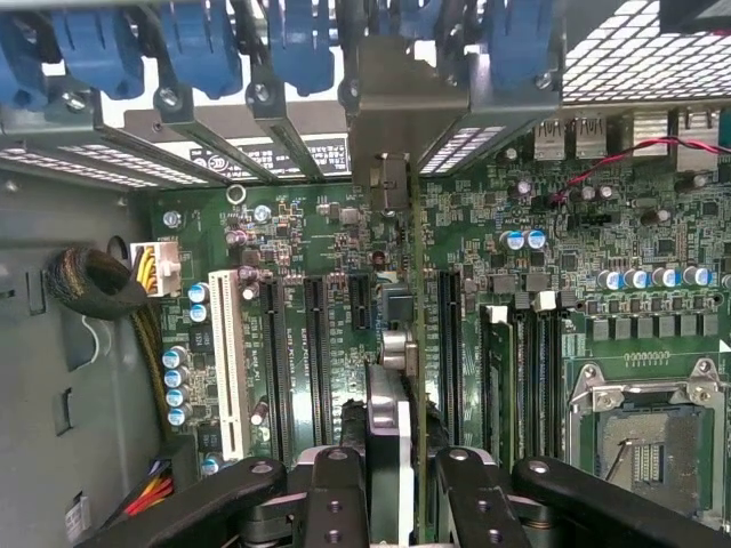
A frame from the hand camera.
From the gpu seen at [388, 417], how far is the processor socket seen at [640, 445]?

The real-world distance between the gpu seen at [388, 417] and the processor socket seen at [640, 445] is approximately 165 millimeters.

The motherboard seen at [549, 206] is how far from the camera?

The motherboard seen at [549, 206] lies at roughly 191 millimeters from the camera.

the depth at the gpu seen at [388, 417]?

In this image, the depth of the gpu seen at [388, 417] is roughly 121 millimeters.

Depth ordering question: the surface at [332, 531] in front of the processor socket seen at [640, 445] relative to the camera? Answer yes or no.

yes

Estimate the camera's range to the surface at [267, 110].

From the lens, the surface at [267, 110] is about 99 millimeters away.

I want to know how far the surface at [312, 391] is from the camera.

The range from the camera to the surface at [312, 391] is 213 millimeters.

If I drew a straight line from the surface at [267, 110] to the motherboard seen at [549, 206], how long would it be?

The straight-line distance between the surface at [267, 110] and the motherboard seen at [549, 206] is 136 millimeters.

